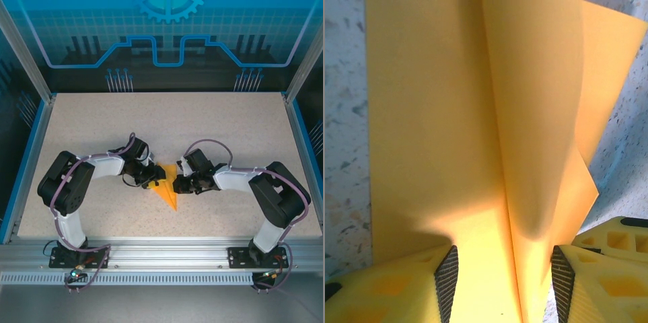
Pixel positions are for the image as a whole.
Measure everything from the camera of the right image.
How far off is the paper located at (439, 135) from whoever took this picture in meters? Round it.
0.07

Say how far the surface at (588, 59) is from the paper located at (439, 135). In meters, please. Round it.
0.06

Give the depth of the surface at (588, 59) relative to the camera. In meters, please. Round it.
0.09

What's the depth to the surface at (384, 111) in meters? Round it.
0.06

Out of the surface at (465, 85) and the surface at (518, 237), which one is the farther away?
surface at (518, 237)

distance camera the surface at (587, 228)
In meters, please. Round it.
0.18

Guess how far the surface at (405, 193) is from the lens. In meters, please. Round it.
0.07

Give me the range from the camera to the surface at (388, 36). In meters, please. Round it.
0.05

